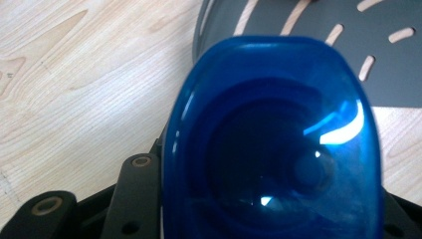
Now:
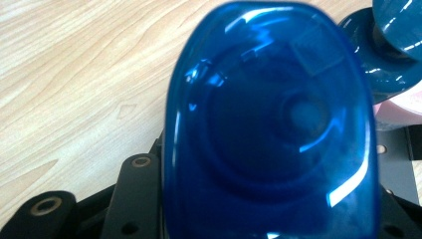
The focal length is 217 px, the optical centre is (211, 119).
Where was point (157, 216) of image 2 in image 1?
on the gripper
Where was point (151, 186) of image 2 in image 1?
on the gripper
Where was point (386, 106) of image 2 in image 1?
out of view
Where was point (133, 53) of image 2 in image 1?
out of view
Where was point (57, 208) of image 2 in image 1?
on the gripper
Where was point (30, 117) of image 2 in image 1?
out of view
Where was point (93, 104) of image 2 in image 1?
out of view
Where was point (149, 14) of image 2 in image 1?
out of view
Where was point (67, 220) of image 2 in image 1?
on the gripper
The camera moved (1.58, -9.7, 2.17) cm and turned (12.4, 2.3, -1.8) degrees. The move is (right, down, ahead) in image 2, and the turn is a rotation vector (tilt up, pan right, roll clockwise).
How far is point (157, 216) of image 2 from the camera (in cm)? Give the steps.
In image 1: it moves with the camera, so can't triangulate
Estimated depth ≈ 5.5 cm
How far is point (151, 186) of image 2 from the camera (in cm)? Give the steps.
In image 1: it moves with the camera, so can't triangulate
Estimated depth ≈ 6.6 cm
